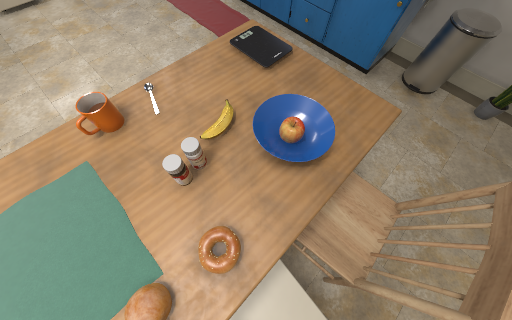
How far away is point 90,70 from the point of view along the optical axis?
1800 mm

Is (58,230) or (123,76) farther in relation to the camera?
(123,76)

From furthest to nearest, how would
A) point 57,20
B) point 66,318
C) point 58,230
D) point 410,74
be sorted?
point 57,20, point 410,74, point 58,230, point 66,318

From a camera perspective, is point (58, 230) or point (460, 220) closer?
point (58, 230)

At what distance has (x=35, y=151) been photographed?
594mm

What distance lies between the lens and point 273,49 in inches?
31.66

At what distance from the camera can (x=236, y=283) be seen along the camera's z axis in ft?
1.510

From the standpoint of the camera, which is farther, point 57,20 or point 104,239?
point 57,20

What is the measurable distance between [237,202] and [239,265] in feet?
0.500

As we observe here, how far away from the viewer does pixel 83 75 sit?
1.770m

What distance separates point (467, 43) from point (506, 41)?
1.397ft

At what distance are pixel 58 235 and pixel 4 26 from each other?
3027 mm

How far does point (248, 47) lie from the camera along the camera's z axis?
80.5 centimetres

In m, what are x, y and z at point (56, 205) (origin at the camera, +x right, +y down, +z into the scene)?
(-0.526, 0.120, 0.525)

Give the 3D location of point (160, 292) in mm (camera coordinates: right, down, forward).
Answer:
(-200, 278, 418)

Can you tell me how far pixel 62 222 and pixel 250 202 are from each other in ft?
1.577

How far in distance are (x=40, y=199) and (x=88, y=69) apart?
1.836m

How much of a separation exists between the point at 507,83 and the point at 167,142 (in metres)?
2.587

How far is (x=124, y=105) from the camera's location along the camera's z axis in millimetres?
679

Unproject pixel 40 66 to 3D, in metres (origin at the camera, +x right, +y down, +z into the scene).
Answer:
(-1.951, -0.847, 1.804)

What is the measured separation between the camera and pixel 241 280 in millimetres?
463

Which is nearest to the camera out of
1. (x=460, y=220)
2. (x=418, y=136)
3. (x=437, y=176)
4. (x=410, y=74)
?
(x=460, y=220)

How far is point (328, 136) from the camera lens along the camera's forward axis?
22.93 inches
